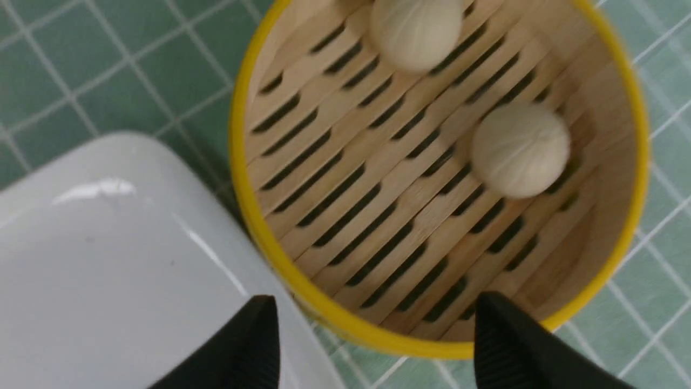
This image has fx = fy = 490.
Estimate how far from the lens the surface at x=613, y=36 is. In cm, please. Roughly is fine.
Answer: 28 cm.
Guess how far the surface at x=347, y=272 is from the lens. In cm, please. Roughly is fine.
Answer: 27 cm.
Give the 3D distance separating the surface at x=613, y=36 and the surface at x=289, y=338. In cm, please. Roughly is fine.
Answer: 25 cm.
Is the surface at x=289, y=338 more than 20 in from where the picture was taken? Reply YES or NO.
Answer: NO.
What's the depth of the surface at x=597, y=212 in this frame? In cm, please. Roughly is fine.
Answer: 28 cm.
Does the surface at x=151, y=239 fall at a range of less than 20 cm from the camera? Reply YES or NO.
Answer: NO.
